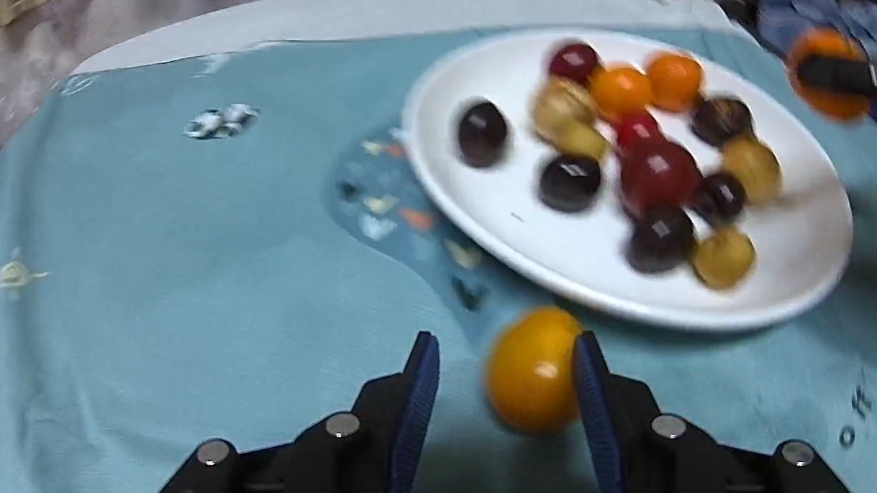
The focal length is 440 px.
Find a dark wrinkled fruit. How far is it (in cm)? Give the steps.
Location: (570, 180)
Edges: (539, 183), (601, 183)
Apparent span = 601 - 539 = 62 px
Actual span ≈ 2.9 cm
Distance = focal length × actual span / apparent span = 440 × 2.9 / 62 = 20.6 cm
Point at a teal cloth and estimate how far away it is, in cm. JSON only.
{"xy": [202, 300], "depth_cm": 16.3}
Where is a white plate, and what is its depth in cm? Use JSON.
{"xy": [801, 236], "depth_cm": 20.5}
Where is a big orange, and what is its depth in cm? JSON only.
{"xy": [674, 73], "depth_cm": 26.9}
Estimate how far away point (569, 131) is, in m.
0.23
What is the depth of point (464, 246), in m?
0.19
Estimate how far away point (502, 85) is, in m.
0.28
